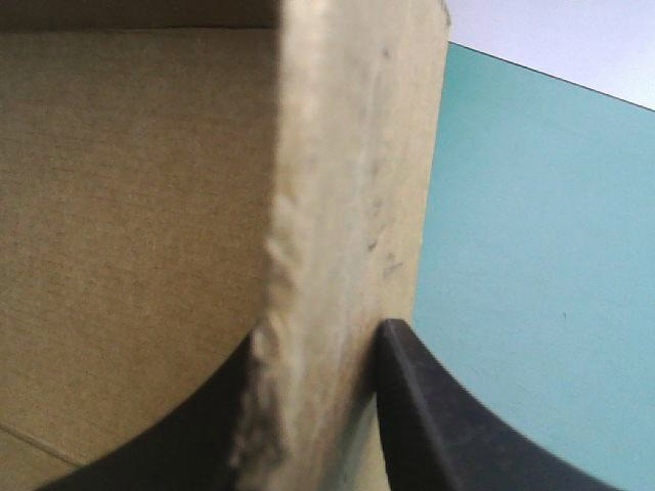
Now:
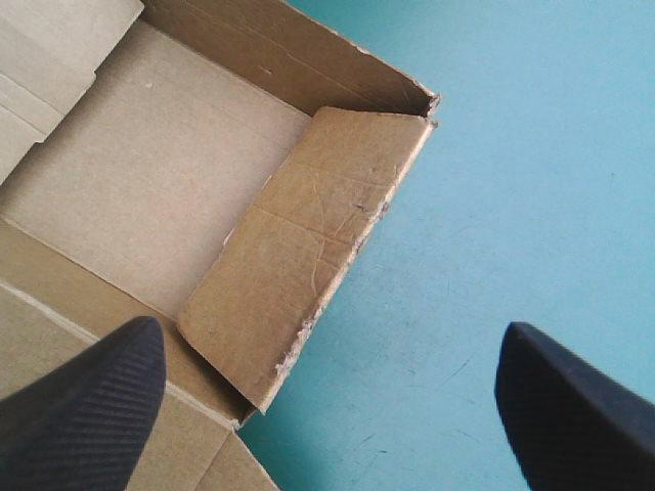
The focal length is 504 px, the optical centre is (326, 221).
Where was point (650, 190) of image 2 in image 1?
[603, 326]
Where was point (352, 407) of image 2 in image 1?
out of view
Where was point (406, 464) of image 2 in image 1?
out of view
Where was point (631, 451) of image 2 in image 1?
on the gripper
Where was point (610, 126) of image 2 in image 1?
[546, 266]
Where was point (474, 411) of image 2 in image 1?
out of view
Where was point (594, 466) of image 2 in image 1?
on the gripper
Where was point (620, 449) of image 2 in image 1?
on the gripper
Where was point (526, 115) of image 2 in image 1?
[459, 267]
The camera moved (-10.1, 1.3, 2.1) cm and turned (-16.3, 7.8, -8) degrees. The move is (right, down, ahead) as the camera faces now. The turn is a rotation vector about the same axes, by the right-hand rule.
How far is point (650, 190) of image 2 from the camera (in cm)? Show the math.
Match in image 1: (603, 326)
Lens distortion: small
With the camera's turn undone = (603, 326) rotated by (16.3, -7.8, 8) degrees = (508, 209)
Parallax in x = 508 - 650 = -142 px
Pixels from centre = 508 - 326 = 182 px
Depth = (focal length × move right - pixels from centre × move ahead) / parallax = (504 × (-10.1) - 182 × 2.1) / (-142) = (-5090.4 - 382.2) / (-142) = -5472.6 / (-142) = 38.5 cm
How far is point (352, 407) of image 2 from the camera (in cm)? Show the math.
Match in image 1: out of view, so can't triangulate
Depth ≈ 34.6 cm
